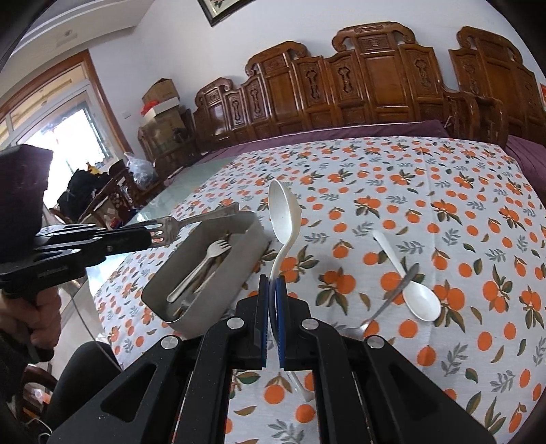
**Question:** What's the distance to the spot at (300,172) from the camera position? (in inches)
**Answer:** 20.1 in

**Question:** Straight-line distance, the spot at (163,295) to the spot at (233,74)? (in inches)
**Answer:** 69.8 in

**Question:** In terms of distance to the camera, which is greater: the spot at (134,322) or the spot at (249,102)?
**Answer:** the spot at (249,102)

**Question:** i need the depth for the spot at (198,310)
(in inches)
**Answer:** 8.9 in

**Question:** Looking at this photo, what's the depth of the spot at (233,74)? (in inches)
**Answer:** 54.3 in

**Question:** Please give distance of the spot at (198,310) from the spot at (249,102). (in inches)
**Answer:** 64.3 in

